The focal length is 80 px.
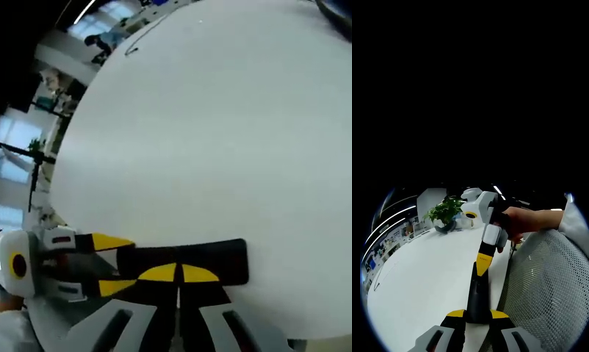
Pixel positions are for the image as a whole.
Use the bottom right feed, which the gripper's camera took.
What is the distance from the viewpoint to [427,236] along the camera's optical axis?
52.1 centimetres

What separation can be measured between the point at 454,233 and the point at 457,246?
228mm

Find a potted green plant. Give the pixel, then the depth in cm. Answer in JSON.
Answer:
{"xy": [445, 213], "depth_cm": 42.0}

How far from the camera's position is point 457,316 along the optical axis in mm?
80

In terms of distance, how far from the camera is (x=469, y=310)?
4.28 inches

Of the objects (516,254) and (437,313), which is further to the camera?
(516,254)

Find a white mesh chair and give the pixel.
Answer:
[546, 294]

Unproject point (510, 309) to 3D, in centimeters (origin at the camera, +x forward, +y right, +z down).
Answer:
(12.6, 6.2, 7.2)

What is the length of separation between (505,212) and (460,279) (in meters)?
0.171

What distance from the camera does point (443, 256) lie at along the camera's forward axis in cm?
25.0

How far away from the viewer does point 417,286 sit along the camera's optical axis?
0.156 metres

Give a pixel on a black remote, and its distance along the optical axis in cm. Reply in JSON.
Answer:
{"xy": [478, 294], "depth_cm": 12.6}

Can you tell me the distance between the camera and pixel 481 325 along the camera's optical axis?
104 mm

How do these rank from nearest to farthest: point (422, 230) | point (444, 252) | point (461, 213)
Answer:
point (444, 252) < point (461, 213) < point (422, 230)

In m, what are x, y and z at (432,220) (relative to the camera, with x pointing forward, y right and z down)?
(0.452, -0.399, -0.447)

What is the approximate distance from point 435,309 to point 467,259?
169mm

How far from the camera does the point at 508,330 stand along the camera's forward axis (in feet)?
0.169

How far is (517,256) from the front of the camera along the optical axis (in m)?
0.187

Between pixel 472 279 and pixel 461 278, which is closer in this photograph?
pixel 472 279

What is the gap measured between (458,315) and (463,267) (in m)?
0.143
